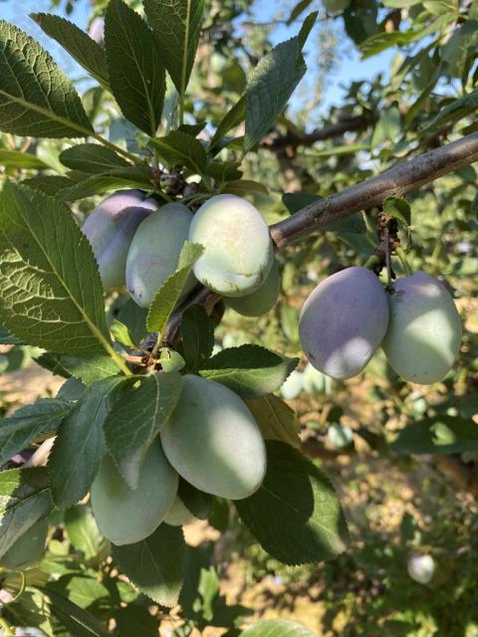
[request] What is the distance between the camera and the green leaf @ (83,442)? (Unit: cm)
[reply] ~32.5 cm.
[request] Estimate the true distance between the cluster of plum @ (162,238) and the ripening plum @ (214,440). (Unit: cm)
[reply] ~9.1 cm.
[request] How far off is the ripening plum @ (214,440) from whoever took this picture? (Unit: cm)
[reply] ~32.7 cm.
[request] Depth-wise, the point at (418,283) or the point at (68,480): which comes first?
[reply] The point at (68,480).
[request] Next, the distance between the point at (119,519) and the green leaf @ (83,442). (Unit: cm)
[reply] ~3.4 cm.
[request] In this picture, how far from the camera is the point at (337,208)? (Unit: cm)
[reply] ~37.2 cm.
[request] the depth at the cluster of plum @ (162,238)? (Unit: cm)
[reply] ~36.3 cm.
